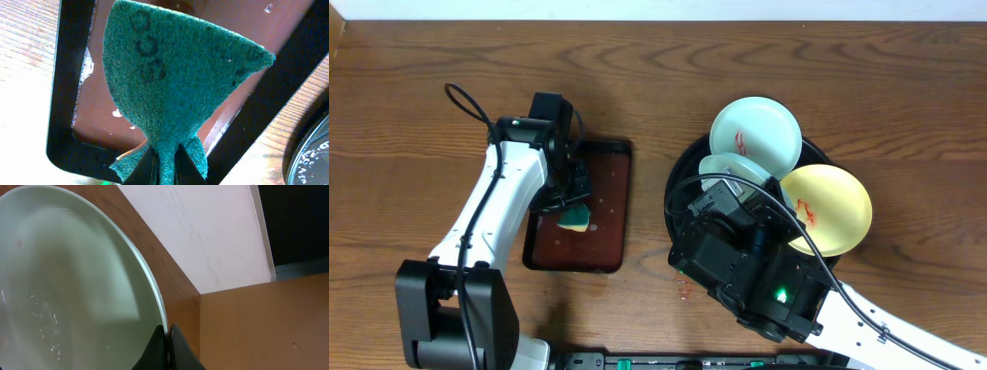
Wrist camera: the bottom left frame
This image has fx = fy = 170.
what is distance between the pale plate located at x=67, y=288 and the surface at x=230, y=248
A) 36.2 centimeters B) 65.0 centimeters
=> B) 65.0 centimeters
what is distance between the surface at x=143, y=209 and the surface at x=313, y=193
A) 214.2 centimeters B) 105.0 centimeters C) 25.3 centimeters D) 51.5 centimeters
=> D) 51.5 centimeters
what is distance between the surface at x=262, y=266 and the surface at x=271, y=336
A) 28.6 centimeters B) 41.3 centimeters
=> A) 28.6 centimeters
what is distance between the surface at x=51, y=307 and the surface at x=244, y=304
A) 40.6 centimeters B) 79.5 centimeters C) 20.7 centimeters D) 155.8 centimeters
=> B) 79.5 centimeters
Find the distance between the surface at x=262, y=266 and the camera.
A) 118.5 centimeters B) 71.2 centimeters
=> B) 71.2 centimeters
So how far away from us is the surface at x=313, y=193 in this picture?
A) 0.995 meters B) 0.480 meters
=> B) 0.480 meters
